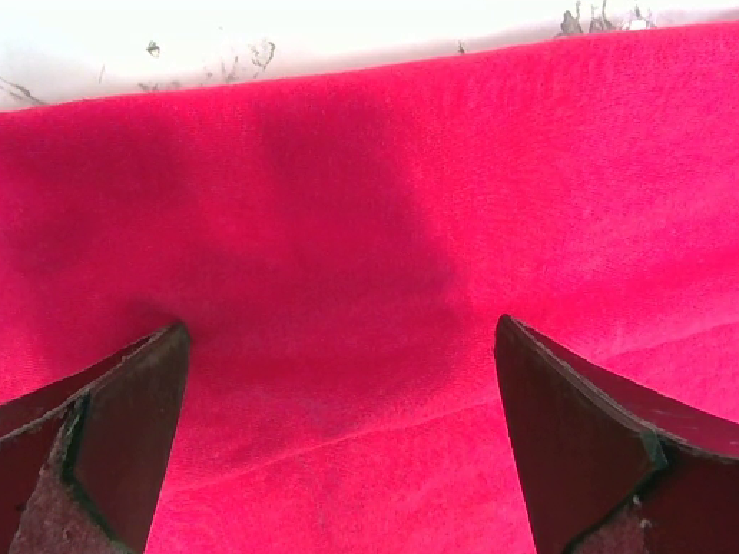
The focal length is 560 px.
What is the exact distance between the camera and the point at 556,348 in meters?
0.12

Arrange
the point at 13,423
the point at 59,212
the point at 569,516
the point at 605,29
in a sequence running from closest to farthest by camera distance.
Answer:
the point at 13,423, the point at 569,516, the point at 59,212, the point at 605,29

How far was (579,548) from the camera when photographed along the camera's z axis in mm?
99

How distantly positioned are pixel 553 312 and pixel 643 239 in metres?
0.03

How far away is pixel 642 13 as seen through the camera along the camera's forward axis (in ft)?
0.49

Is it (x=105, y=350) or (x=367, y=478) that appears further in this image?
(x=367, y=478)

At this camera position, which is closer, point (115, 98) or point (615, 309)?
point (115, 98)

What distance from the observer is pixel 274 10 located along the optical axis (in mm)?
129

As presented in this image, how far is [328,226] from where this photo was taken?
14.1 centimetres

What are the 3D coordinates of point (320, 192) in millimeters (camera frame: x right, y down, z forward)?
(-12, -21, 136)

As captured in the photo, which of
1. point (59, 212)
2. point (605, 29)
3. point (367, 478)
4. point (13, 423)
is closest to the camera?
point (13, 423)

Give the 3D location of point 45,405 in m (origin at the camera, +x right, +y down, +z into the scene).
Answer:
(-0.052, 0.021, 0.087)

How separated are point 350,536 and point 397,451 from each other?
0.03m

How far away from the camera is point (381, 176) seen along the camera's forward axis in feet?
0.45

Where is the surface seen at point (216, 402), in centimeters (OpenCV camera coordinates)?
(-4.1, 3.4, 15.1)

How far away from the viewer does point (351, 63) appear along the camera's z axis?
0.450ft

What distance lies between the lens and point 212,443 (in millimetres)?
153

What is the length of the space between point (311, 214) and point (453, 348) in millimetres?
57

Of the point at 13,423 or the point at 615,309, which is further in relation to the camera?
the point at 615,309

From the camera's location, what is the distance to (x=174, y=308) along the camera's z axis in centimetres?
13.9

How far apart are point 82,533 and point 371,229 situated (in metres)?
0.09

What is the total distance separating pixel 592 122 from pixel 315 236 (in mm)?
76

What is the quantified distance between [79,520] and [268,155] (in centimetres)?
8.2
